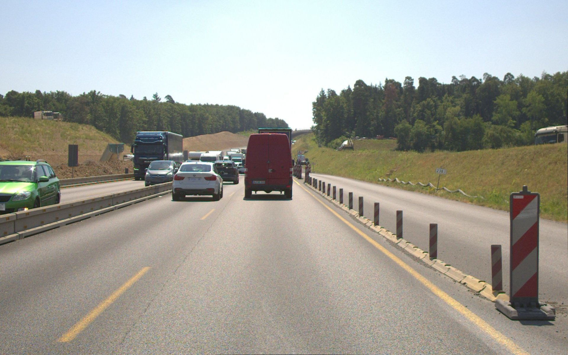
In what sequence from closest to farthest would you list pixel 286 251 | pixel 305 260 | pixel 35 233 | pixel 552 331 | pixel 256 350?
1. pixel 256 350
2. pixel 552 331
3. pixel 305 260
4. pixel 286 251
5. pixel 35 233

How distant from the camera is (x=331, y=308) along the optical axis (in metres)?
10.5

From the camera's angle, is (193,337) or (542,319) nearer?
(193,337)

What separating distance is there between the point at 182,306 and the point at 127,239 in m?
9.43

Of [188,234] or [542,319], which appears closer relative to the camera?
[542,319]

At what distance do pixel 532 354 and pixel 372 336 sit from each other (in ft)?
4.61

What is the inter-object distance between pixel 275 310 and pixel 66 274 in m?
4.04

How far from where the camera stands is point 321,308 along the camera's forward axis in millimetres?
10661

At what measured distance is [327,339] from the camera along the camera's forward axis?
8.73 metres

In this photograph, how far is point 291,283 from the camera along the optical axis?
501 inches

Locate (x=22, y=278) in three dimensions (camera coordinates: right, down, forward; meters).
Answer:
(-3.37, 1.34, 13.14)

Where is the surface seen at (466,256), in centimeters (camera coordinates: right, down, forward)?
(302, 134, 1656)

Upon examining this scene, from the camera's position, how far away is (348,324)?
9.63m

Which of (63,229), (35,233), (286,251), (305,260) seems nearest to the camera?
(305,260)

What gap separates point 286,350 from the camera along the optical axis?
824cm

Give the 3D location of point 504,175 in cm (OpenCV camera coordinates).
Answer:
(1194, 9, 5452)

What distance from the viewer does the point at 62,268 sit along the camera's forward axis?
562 inches

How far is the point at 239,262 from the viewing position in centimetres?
1538

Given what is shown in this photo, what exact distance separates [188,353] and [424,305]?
143 inches

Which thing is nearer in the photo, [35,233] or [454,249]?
[454,249]

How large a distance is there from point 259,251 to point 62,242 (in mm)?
4018

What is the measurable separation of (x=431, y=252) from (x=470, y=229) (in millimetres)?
7149

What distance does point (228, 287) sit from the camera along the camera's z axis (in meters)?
12.3
